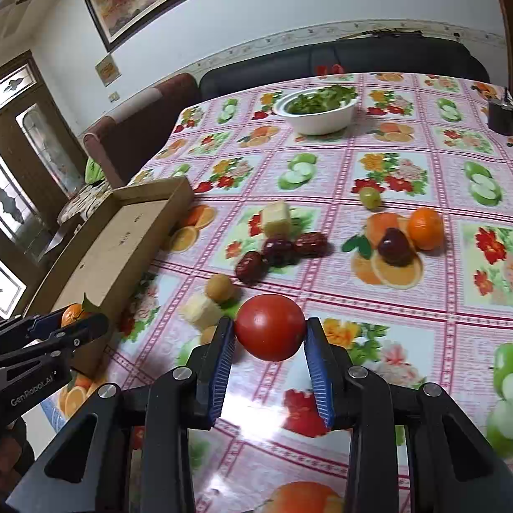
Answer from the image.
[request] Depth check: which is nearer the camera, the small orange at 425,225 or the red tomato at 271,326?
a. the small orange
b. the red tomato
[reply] b. the red tomato
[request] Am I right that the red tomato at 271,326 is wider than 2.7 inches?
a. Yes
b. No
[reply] b. No
